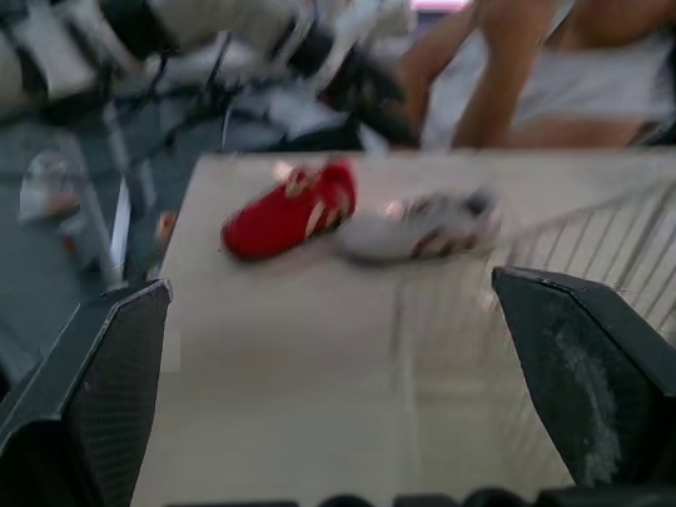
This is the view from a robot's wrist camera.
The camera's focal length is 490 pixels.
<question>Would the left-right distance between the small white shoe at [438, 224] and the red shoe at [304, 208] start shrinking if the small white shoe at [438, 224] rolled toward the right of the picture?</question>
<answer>no</answer>
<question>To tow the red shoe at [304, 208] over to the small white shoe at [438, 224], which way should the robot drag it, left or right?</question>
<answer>right</answer>
